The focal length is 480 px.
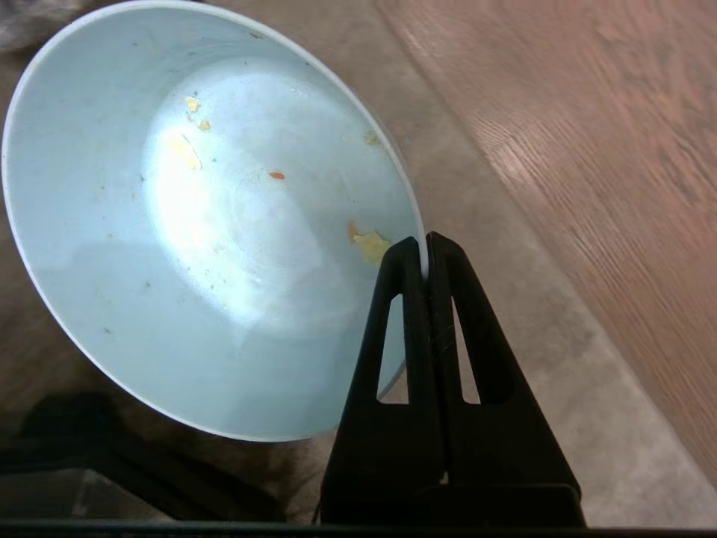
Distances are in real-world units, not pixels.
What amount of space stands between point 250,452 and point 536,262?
487 mm

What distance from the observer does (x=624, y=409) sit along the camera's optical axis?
706 mm

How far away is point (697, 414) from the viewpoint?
720 mm

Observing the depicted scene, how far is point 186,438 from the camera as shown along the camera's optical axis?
2.192 feet

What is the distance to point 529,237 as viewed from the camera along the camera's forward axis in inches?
26.66

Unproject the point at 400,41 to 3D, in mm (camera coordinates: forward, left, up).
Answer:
(650, -57, 310)

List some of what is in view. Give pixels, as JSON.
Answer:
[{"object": "dish", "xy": [203, 223]}]

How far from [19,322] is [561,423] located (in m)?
0.76

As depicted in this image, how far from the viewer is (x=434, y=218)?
654 mm

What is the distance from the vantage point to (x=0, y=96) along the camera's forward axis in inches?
24.21

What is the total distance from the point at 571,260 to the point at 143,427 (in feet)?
2.12

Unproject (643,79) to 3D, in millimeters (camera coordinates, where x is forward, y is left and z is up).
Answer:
(679, -417, 278)

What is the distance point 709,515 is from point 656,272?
0.40 m

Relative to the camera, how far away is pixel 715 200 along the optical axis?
2.298 ft

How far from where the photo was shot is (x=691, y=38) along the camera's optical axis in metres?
0.68
